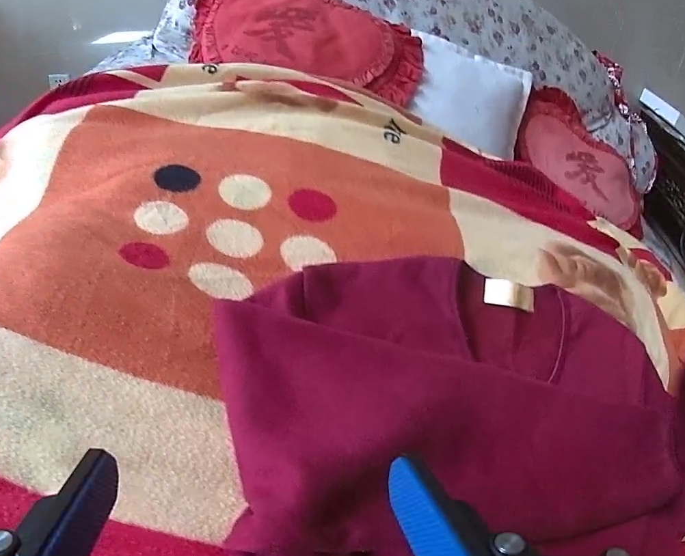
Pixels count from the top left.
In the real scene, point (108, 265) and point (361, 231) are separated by 0.180 metres, point to point.
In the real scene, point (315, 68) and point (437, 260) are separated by 0.519 metres, point to point.
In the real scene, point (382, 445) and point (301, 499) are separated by 0.056 metres, point to point.
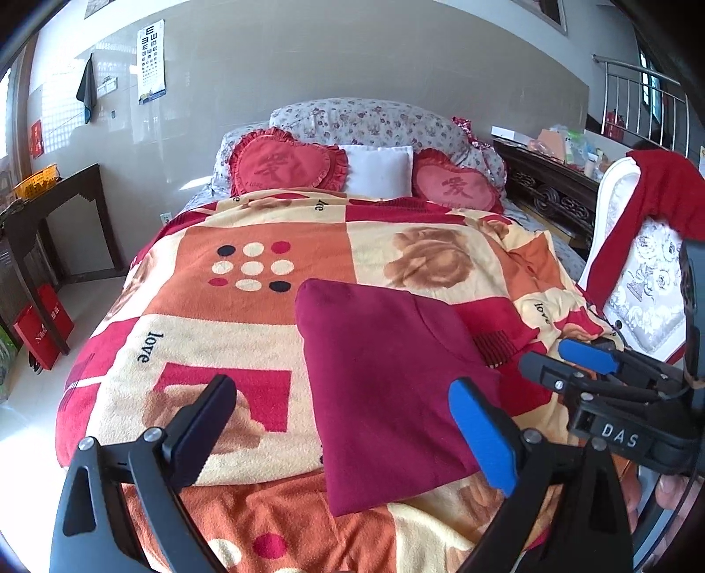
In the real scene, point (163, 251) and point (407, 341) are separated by 0.505 metres, point to point.
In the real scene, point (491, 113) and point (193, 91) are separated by 1.670 metres, point to point.
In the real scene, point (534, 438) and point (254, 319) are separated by 0.367 metres, point to point.
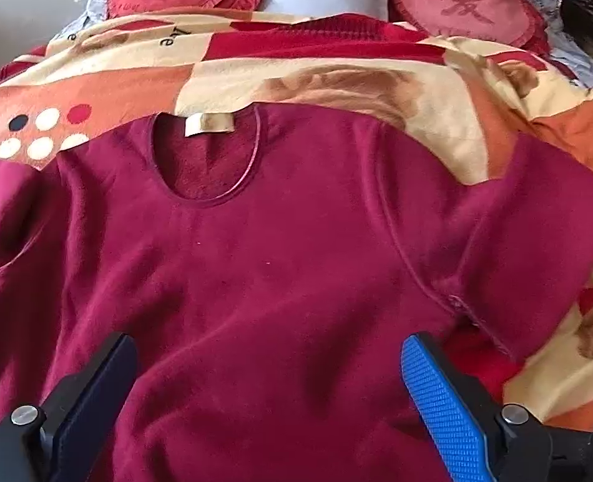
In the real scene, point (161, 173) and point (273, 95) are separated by 0.131 metres, point to point.
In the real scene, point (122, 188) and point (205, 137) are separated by 0.092 metres, point to point.
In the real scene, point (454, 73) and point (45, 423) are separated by 0.486 metres, point to point.
